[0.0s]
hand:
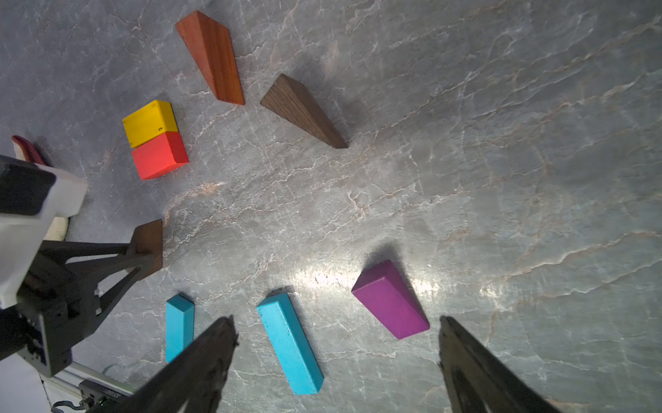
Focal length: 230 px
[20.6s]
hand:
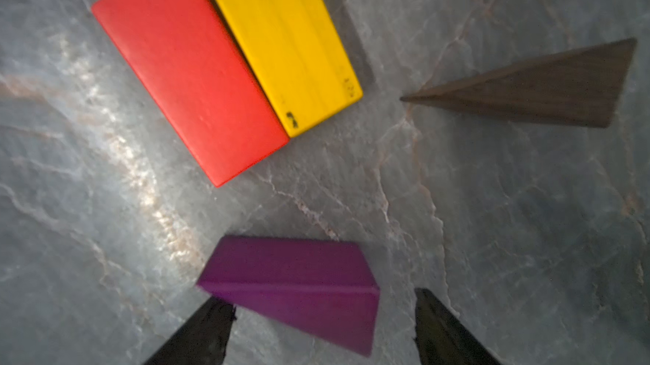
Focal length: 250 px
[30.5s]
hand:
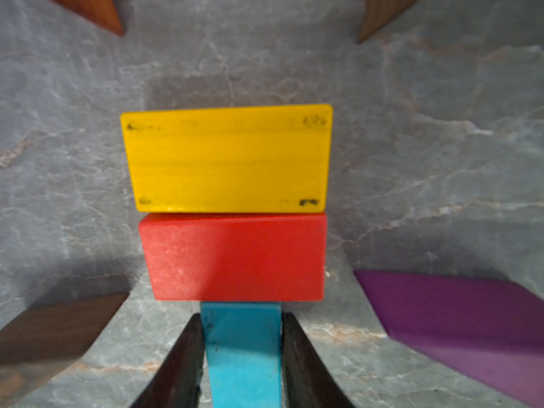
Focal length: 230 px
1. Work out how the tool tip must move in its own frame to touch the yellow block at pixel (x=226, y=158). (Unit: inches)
0.2 inches to the left; 2.7 inches up; 0.1 inches forward
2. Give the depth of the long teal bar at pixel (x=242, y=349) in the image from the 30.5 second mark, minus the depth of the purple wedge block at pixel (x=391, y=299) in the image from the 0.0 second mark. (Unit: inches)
-3.1 inches
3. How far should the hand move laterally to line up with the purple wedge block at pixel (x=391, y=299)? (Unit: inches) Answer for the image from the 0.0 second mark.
1.6 inches to the right
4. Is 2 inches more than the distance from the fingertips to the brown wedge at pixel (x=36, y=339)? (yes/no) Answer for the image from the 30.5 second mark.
no
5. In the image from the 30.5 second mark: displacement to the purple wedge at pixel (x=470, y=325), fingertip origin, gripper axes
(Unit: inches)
2.7 inches to the right; 1.0 inches up; 0.7 inches back
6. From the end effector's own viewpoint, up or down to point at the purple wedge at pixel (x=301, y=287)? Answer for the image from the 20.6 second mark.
up
